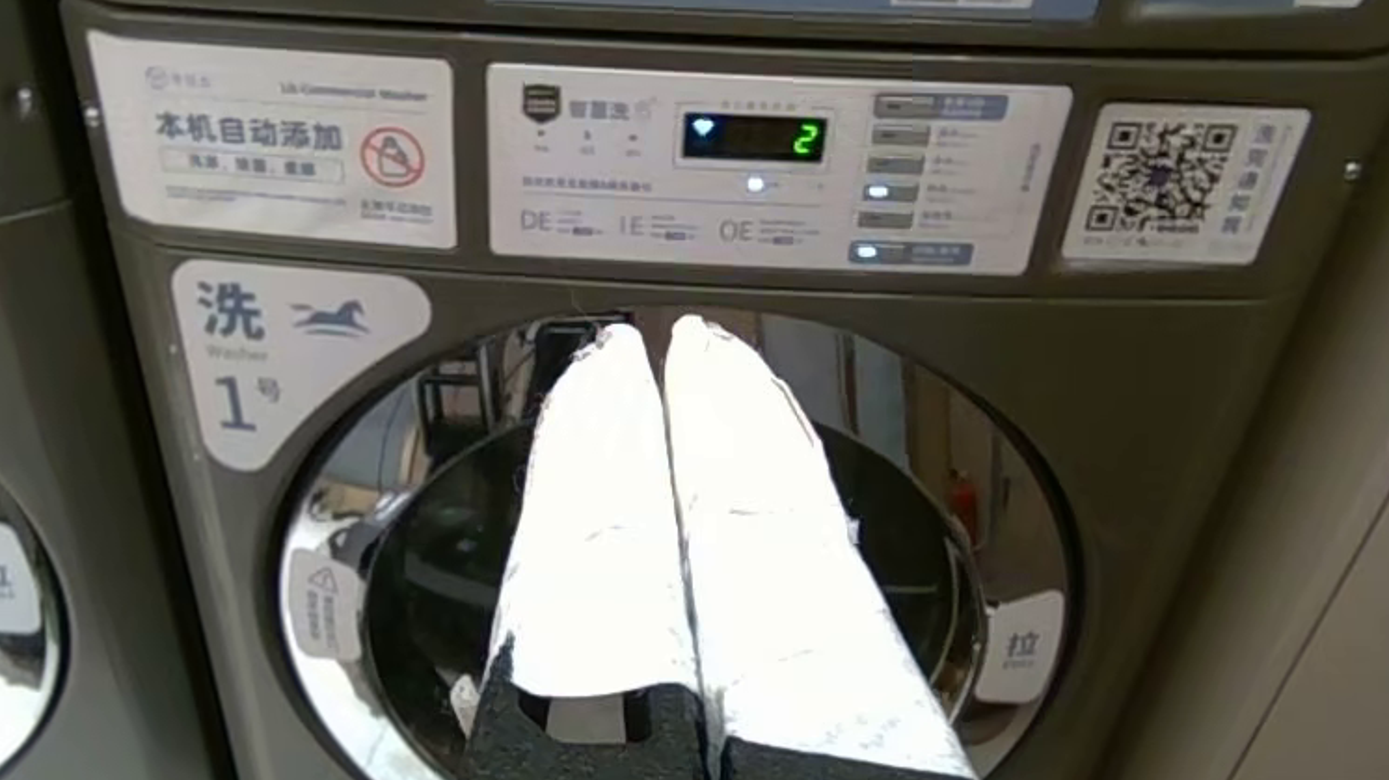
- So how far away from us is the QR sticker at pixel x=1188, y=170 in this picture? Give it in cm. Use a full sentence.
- From where the picture was taken, the QR sticker at pixel x=1188, y=170 is about 60.6 cm away.
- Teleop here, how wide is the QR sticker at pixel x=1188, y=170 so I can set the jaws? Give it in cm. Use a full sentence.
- The QR sticker at pixel x=1188, y=170 is roughly 10.5 cm across.
